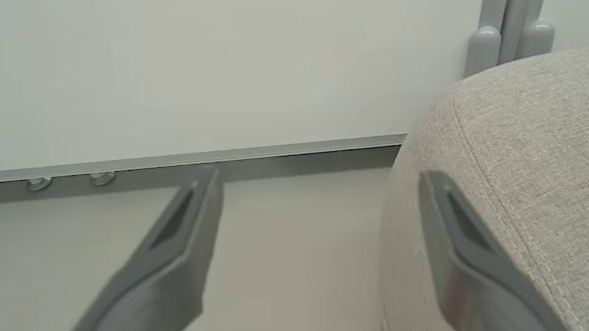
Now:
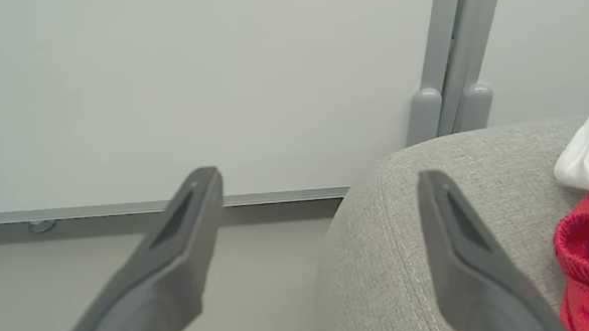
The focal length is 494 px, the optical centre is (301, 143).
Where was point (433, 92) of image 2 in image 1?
[492, 30]
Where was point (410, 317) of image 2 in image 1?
[495, 227]
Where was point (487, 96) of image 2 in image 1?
[549, 32]
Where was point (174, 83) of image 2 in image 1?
[228, 29]
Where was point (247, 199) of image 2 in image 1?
[300, 148]
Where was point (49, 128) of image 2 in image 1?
[108, 79]
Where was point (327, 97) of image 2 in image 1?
[381, 39]
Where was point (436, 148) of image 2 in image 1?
[509, 70]
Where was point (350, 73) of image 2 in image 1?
[405, 14]
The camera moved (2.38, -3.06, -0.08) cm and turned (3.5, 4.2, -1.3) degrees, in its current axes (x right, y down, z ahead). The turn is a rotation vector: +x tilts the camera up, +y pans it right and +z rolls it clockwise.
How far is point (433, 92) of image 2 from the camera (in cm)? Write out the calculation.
Match in image 1: (492, 30)
Lens distortion: small
Corrected for the turn = (492, 30) rotated by (-3.5, -4.2, 1.3) degrees = (452, 68)
Parallax in y = 68 - 92 = -24 px
Pixels from centre = 68 - 143 = -75 px
Depth = (focal length * move down - pixels from centre * move ahead) / parallax = (494 * (-3.06) - (-75) * (-0.08)) / (-24) = (-1511.64 - 6) / (-24) = -1517.64 / (-24) = 63.2 cm
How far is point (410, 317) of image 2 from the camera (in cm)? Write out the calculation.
Match in image 1: (495, 227)
Lens distortion: small
Corrected for the turn = (495, 227) rotated by (-3.5, -4.2, 1.3) degrees = (454, 260)
Parallax in y = 260 - 317 = -57 px
Pixels from centre = 260 - 143 = 117 px
Depth = (focal length * move down - pixels from centre * move ahead) / parallax = (494 * (-3.06) - 117 * (-0.08)) / (-57) = (-1511.64 - (-9.36)) / (-57) = -1502.28 / (-57) = 26.4 cm
